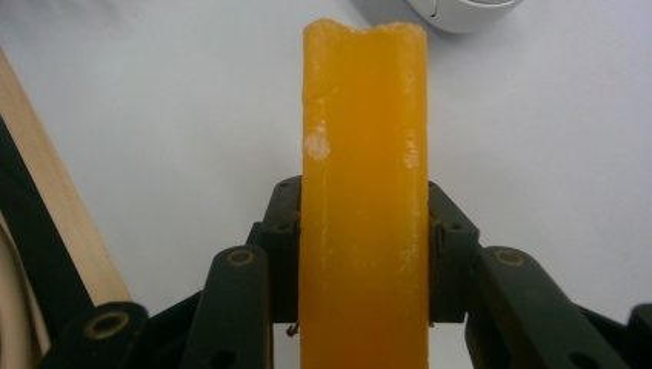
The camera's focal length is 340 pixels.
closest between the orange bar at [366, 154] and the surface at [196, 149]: the orange bar at [366, 154]
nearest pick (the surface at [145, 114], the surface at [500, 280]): the surface at [500, 280]
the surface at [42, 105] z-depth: 23.5 cm
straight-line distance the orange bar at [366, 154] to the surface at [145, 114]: 21.1 cm
